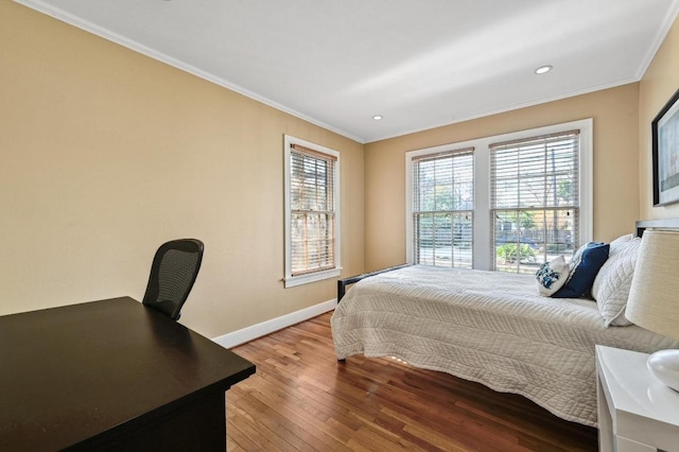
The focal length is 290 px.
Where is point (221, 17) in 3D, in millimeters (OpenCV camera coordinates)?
(-787, -1387, 1926)

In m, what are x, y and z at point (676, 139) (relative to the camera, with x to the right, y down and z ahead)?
(2.21, -0.57, 1.90)

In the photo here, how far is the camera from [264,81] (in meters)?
2.79

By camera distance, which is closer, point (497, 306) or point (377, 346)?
point (497, 306)

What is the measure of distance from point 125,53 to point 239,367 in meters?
2.57

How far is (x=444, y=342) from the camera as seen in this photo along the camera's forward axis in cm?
203

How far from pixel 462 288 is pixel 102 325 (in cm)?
220

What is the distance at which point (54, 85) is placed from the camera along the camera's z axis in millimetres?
1878

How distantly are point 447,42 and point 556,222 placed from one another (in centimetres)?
225

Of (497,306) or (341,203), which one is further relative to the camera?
(341,203)

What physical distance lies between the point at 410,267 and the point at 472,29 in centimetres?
229

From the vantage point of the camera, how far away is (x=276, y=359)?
2600 millimetres

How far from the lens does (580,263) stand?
2002mm

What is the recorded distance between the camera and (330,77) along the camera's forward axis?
8.96 feet

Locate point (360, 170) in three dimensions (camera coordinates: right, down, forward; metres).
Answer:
(0.33, -0.89, 4.65)

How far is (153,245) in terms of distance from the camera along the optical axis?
232 centimetres

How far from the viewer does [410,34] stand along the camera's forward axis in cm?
211

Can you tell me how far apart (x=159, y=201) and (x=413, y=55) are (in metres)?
2.39

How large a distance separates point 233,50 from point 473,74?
2113 mm

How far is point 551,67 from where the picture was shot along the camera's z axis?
101 inches

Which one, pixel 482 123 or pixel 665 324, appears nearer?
pixel 665 324

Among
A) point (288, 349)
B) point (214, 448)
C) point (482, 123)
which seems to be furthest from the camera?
point (482, 123)

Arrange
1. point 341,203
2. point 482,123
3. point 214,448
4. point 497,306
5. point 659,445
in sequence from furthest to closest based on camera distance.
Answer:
point 341,203 → point 482,123 → point 497,306 → point 659,445 → point 214,448
